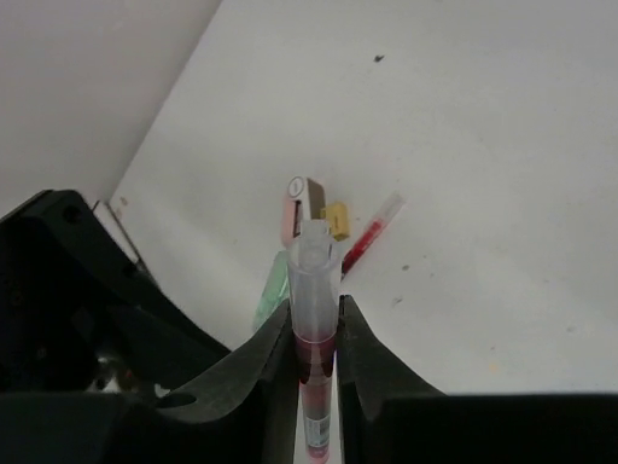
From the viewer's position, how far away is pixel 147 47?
72.2cm

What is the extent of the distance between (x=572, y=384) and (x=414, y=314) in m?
0.118

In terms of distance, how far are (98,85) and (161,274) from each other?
1.015 feet

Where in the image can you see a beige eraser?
(334, 219)

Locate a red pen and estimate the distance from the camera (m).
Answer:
[313,314], 0.117 m

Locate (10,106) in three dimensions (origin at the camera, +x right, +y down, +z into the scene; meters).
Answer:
(-0.405, -0.169, 0.670)

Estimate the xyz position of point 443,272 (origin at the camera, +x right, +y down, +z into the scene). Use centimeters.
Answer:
(10.0, 3.0, 35.0)

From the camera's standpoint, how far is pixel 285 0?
0.606 m

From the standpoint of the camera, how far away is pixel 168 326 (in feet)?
0.646

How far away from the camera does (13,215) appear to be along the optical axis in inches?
7.44

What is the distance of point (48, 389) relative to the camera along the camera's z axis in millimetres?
196

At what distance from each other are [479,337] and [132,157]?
2.111ft

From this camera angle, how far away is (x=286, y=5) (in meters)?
0.601

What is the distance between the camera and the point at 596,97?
31.2 cm

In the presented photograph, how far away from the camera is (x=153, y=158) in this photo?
2.347 feet

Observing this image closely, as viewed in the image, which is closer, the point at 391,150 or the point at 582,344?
the point at 582,344

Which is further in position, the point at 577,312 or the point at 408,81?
the point at 408,81

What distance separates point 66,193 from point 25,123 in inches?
23.25

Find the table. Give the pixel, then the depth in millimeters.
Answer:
(528, 133), 337 millimeters
